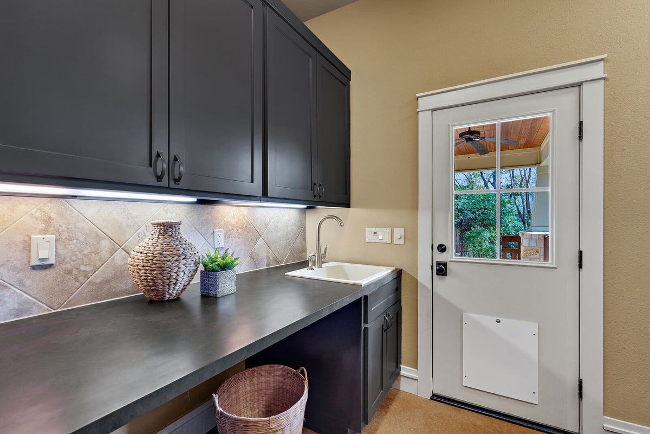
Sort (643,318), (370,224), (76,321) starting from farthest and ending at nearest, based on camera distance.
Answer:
1. (370,224)
2. (643,318)
3. (76,321)

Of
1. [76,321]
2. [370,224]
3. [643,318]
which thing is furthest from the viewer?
[370,224]

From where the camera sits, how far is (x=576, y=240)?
1.67 meters

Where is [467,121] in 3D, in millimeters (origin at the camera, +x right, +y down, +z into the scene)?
(911, -607, 1939)

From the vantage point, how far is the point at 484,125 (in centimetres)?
191

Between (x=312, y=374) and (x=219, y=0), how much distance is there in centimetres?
186

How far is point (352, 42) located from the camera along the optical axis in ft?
7.79

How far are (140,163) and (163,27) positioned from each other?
500mm

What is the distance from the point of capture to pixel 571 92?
168cm

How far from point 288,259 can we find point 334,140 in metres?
0.95

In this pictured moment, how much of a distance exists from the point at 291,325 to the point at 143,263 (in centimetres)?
64

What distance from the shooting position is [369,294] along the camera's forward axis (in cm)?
163

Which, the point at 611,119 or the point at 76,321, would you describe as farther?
the point at 611,119

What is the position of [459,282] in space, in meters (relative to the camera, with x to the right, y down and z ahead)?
(0.86, 0.42, 1.96)

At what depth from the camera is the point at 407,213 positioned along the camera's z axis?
7.06 feet

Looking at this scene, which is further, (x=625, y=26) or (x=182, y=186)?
(x=625, y=26)

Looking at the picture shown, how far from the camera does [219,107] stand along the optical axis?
4.24 feet

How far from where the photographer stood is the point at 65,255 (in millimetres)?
1152

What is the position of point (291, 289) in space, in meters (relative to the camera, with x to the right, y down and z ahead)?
(-0.17, 0.37, 1.54)

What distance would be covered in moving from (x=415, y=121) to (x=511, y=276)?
1168 millimetres

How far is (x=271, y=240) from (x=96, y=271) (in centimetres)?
107

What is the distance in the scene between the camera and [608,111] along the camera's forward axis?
5.26 ft
